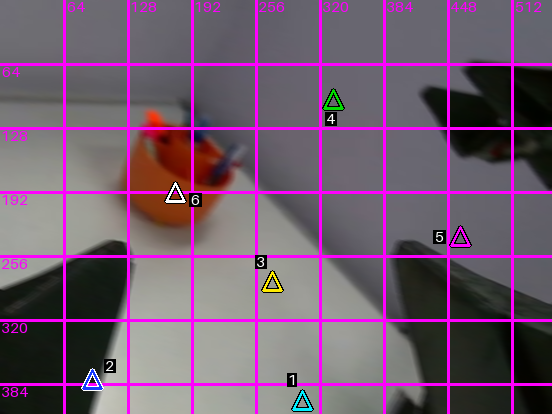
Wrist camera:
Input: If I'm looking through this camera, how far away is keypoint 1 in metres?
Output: 0.560m
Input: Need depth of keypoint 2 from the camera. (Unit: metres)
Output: 0.122m
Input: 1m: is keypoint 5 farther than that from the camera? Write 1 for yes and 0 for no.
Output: 0
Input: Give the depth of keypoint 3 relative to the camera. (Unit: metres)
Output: 0.705m
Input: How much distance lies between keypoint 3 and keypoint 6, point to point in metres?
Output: 0.211m
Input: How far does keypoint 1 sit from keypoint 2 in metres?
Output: 0.486m
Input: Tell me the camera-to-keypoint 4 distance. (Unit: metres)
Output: 0.862m
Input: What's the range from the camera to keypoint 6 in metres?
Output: 0.614m
